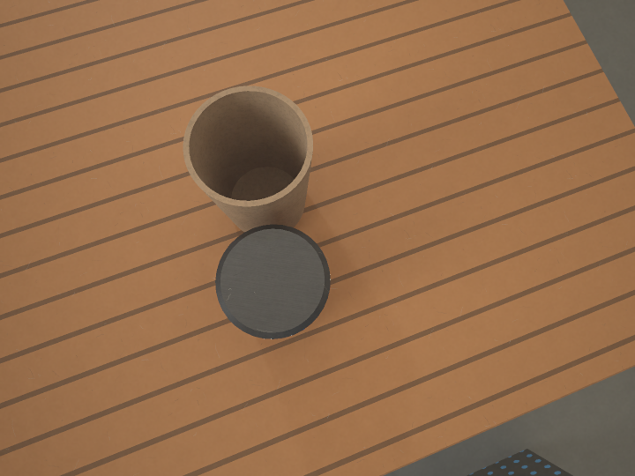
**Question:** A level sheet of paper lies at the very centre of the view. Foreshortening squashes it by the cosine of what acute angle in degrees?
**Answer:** 12

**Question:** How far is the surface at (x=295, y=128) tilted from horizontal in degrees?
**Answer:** 88

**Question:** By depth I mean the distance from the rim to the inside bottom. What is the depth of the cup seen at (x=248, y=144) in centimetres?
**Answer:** 12.1

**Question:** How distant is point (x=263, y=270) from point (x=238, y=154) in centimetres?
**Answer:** 13.0

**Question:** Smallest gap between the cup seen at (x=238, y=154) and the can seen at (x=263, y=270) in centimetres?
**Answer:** 0.9

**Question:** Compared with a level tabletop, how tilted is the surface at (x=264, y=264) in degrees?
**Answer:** 0

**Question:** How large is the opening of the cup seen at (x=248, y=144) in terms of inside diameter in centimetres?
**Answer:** 7.5

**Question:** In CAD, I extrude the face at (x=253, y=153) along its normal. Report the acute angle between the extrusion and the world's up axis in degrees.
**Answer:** 88

